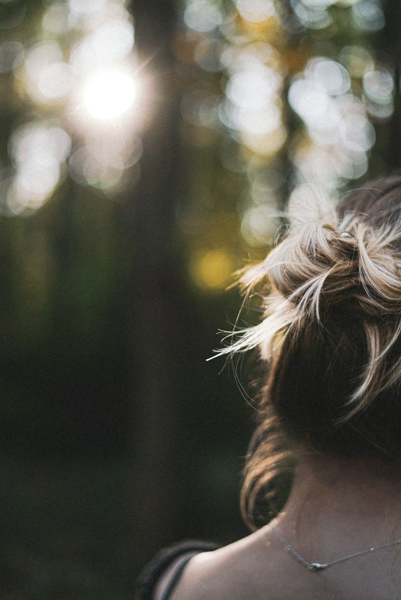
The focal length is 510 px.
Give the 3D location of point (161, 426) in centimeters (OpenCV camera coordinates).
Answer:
(-35, 114, 456)

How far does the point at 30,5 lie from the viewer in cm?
459

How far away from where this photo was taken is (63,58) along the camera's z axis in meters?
6.95

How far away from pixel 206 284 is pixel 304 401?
26.4 feet

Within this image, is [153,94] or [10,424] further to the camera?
[10,424]

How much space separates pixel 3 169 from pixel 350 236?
469 inches

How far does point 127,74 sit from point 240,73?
1.46 meters

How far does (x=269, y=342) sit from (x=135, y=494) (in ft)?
12.3

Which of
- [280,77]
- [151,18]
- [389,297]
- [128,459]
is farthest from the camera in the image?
[128,459]

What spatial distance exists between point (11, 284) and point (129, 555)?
704 cm

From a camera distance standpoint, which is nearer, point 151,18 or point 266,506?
point 151,18

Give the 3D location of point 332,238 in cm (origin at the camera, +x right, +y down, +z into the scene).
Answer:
(32, -15, 123)

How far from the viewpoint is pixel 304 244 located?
126 cm

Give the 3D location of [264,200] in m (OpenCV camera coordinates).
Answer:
(2.16, -3.36, 17.01)

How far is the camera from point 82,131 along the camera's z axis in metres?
6.50

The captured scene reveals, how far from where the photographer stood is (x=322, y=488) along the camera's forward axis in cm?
119

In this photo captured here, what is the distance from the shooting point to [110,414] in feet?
30.6

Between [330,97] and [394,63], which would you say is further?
[330,97]

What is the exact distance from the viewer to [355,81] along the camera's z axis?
5365 millimetres

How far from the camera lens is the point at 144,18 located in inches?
170

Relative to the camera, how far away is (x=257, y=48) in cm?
475

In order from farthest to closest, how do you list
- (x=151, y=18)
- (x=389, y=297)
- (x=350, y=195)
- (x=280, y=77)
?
(x=280, y=77) > (x=151, y=18) > (x=350, y=195) > (x=389, y=297)

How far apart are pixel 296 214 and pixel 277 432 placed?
2.19ft
